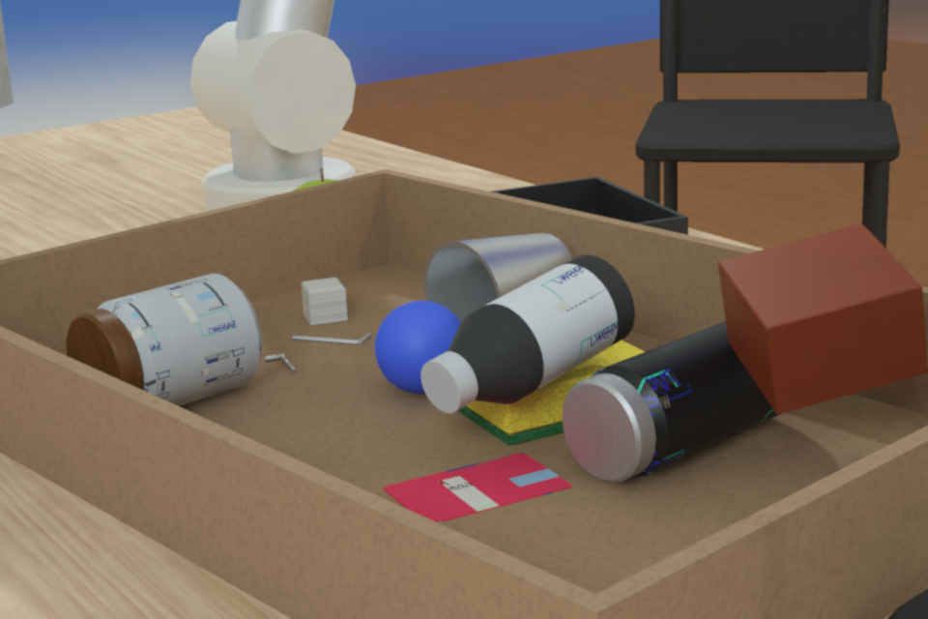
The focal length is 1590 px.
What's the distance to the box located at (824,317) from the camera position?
778 mm
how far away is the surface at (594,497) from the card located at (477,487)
63 mm
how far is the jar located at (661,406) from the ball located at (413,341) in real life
185 mm
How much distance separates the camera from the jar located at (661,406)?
815 mm
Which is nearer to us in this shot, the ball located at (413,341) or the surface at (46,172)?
The ball located at (413,341)
